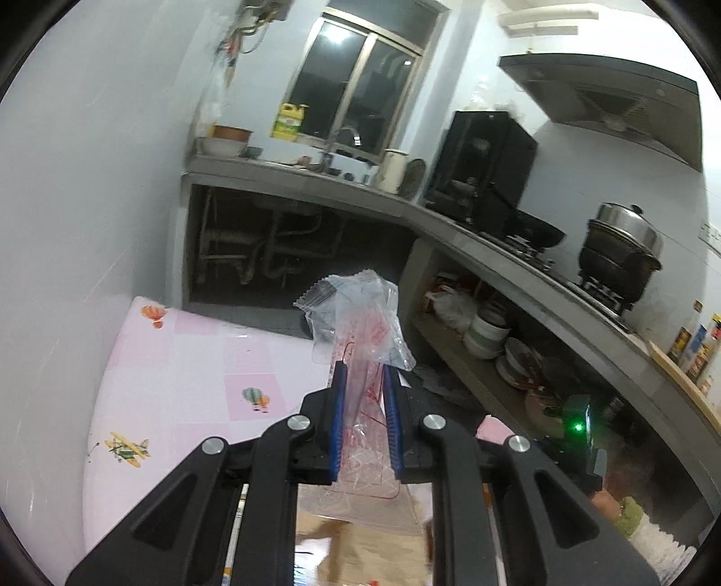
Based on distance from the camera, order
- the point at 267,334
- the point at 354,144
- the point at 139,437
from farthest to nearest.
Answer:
the point at 354,144
the point at 267,334
the point at 139,437

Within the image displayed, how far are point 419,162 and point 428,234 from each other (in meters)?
0.753

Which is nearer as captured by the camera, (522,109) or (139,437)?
(139,437)

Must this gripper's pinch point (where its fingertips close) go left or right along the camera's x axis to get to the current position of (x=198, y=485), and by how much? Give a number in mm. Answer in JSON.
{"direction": "left", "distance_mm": 40}

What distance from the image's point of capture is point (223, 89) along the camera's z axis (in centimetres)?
65.4

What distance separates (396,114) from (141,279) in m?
1.772

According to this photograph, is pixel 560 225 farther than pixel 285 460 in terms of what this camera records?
Yes

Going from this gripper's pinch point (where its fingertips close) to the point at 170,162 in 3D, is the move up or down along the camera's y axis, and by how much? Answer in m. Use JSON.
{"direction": "up", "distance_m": 0.456}

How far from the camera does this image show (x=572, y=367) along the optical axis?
81.1cm

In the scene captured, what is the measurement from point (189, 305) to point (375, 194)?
1.112 metres

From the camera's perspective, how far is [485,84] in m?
1.139

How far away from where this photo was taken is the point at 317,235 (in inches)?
56.79

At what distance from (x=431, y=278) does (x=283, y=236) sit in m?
0.790

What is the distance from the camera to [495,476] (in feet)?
0.198

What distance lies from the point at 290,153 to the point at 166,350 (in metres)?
1.358

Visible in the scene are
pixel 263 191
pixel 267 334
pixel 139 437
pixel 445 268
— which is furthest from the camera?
pixel 445 268

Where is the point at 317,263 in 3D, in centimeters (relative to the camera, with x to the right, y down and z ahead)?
(-24.3, -22.3, 153.6)

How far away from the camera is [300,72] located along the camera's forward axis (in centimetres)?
121.1

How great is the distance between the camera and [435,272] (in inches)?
45.31

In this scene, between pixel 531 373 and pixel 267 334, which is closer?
pixel 267 334

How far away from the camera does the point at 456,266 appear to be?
117.5cm

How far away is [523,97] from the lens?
1008 millimetres

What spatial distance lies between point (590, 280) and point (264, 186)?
1.199 meters

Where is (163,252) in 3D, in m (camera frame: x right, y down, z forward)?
(-0.698, -0.177, 0.788)

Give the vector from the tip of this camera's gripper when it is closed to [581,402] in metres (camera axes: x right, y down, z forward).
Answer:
(0.267, 0.085, 0.108)

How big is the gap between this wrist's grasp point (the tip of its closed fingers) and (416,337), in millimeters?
1225

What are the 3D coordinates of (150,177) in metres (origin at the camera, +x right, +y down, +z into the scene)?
(-0.517, -0.308, 0.482)
